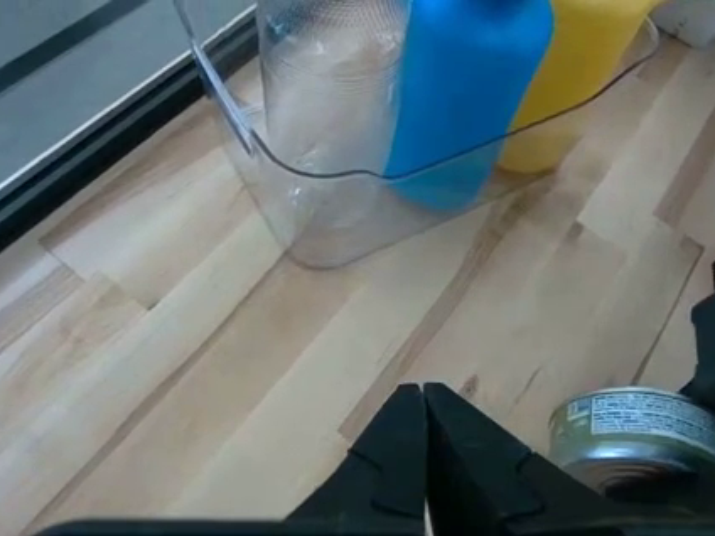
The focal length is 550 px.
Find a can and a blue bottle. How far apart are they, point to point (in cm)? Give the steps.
Can: at (633, 435), depth ~ 24.2 cm
Blue bottle: at (476, 48), depth ~ 26.0 cm
Difference across the image ~ 19.3 cm
Depth difference = 26.0 - 24.2 = 1.8 cm
Straight-line distance = sqrt(difference across the image**2 + depth difference**2) = sqrt(19.3**2 + 1.8**2) = 19.4 cm
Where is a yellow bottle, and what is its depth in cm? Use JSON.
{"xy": [599, 24], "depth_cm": 28.5}
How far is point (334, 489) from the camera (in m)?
0.065
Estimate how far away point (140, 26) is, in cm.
155.4
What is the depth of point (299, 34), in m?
0.228
